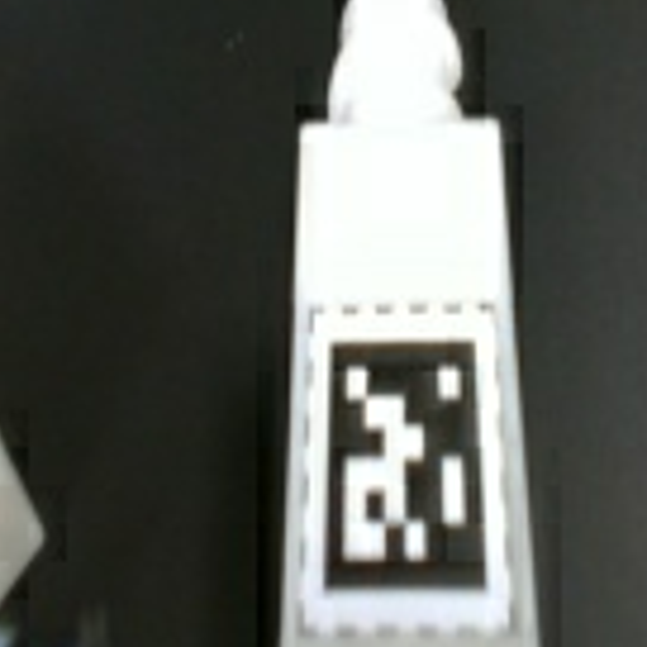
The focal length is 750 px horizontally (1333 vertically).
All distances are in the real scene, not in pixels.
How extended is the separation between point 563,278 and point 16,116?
0.110 m

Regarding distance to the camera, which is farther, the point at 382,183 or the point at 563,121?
the point at 563,121

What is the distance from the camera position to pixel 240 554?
0.407 ft

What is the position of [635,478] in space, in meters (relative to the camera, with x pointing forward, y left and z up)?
(0.123, -0.052, -0.015)

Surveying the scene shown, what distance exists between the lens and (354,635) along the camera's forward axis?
3.45 inches

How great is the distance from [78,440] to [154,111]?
0.140 ft

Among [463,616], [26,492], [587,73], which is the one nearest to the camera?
[463,616]

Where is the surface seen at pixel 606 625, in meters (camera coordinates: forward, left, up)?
(0.116, -0.044, -0.027)

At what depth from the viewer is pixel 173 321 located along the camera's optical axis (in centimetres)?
13.9

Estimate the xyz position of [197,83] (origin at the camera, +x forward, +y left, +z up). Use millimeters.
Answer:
(157, 26, 28)

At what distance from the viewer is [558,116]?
148 mm

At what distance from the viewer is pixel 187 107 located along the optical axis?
0.509 ft

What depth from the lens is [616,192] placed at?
0.463 ft

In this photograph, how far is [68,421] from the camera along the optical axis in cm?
13.4

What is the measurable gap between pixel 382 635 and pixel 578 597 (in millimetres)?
45

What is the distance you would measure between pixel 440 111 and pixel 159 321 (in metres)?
0.056

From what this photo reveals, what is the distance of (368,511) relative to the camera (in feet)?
0.303

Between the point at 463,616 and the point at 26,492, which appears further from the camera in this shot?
the point at 26,492

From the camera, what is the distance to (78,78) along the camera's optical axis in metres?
0.159

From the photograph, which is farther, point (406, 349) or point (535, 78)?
point (535, 78)

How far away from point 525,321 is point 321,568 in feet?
0.194

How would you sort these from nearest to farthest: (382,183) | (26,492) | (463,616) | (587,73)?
(463,616), (382,183), (26,492), (587,73)

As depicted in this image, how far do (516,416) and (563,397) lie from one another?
0.122 feet
